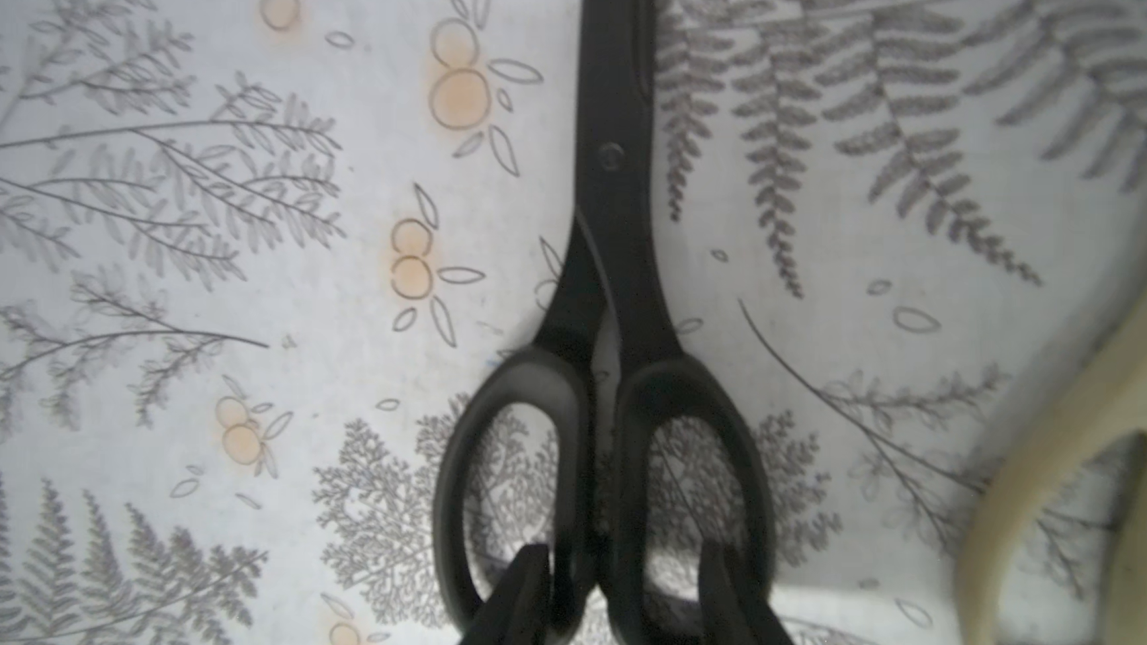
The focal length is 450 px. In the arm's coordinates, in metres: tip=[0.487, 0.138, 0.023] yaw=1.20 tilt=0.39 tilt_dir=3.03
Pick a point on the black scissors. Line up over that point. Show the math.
Black scissors: at (667, 389)
Spot straight below the gripper: (626, 568)
Gap right in the image: about 0.008 m
Gap up in the image: about 0.037 m
Image right, in the arm's axes = (cos(yaw), sin(yaw)) = (cos(1.20), sin(1.20)) = (0.362, 0.932)
Image up, in the arm's axes = (-sin(yaw), cos(yaw)) = (-0.932, 0.362)
Move = gap right * image right + gap up * image up = 0.008 * (0.362, 0.932) + 0.037 * (-0.932, 0.362) = (-0.032, 0.021) m
Target = tip + move = (0.487, 0.138) + (-0.032, 0.021) = (0.455, 0.159) m
Distance to move = sqrt((-0.032)^2 + 0.021^2) = 0.038 m
Lined up to begin with (within 0.02 m)? 0.038 >= 0.02, so no
